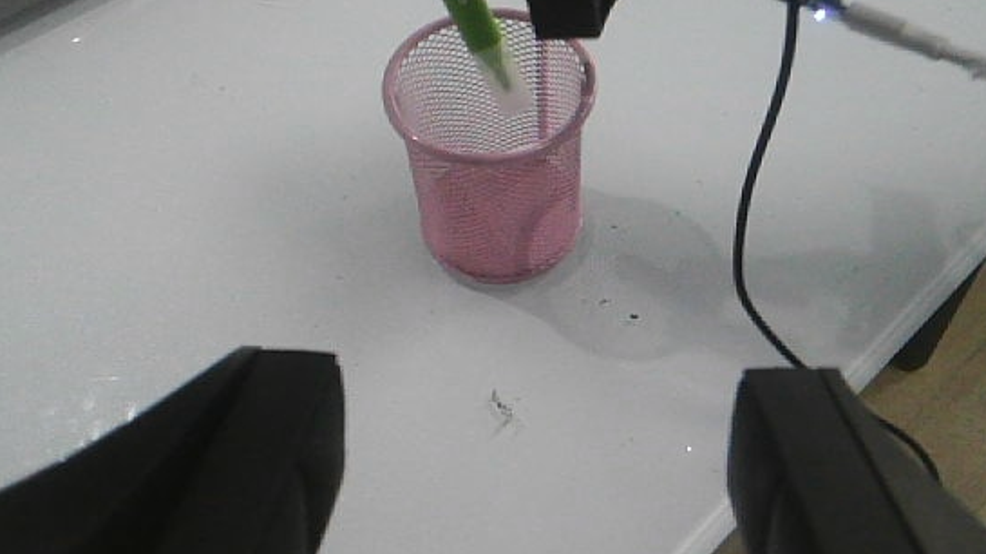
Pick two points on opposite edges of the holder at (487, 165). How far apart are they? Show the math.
True size ≈ 7.4 cm
Opposite edges: (406, 146), (581, 146)
Size in pixels = 581 - 406 = 175 px
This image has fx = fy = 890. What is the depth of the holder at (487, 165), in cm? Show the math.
Distance = focal length · true size / size in pixels = 890 · 7.4 / 175 = 37.6 cm
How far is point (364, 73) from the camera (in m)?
0.513
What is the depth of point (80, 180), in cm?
47.0
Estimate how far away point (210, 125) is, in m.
0.492
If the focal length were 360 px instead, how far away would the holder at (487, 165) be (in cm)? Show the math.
Distance = focal length · true size / size in pixels = 360 · 7.4 / 175 = 15.2 cm
